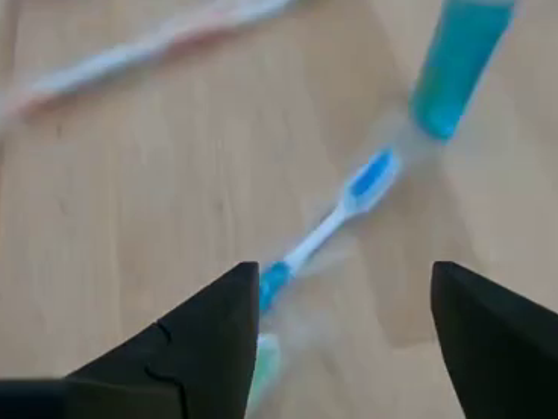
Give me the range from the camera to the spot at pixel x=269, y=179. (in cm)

21.1 centimetres

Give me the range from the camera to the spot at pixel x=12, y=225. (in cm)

19.7 centimetres

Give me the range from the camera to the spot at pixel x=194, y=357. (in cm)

6.5 centimetres

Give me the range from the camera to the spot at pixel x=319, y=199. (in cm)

20.7 centimetres

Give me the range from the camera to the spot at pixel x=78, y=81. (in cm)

23.4 centimetres

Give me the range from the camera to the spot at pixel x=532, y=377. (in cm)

6.8 centimetres

